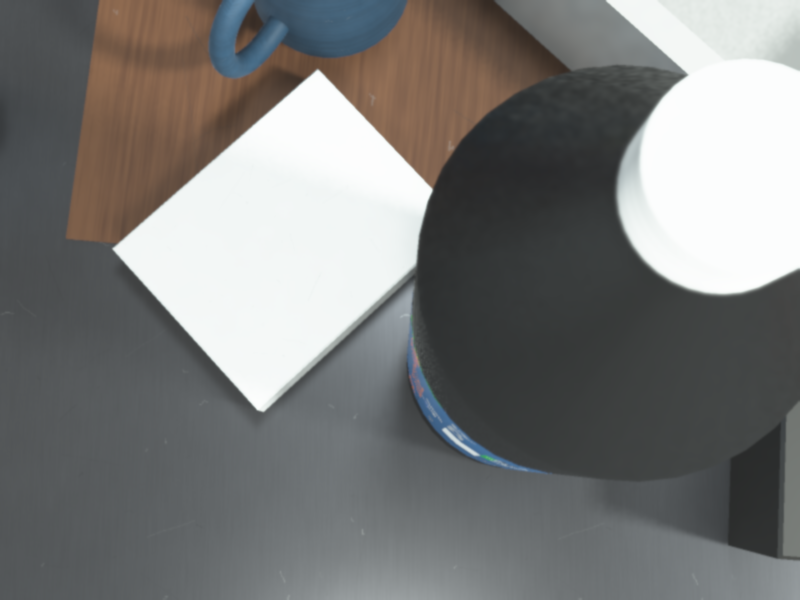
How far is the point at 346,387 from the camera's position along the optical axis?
1.480 ft

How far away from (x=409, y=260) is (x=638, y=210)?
11.40 inches

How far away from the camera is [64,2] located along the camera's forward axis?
1.560ft

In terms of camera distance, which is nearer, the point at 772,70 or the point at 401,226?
the point at 772,70

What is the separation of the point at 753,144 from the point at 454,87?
334 millimetres

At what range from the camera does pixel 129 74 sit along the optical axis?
18.50 inches

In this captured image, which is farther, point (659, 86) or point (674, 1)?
point (674, 1)

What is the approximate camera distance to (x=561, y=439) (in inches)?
8.18

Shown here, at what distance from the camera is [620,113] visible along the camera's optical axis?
0.183 metres

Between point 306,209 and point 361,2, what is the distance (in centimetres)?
8.6

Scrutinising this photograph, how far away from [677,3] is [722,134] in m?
0.354

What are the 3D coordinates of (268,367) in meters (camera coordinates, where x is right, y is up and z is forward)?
(-0.053, -0.027, 0.431)

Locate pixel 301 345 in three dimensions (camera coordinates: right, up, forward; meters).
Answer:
(-0.040, -0.018, 0.432)

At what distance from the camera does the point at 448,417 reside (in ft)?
0.968

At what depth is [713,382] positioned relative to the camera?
187mm

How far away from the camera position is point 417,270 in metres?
0.221

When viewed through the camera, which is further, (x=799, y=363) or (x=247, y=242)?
(x=247, y=242)
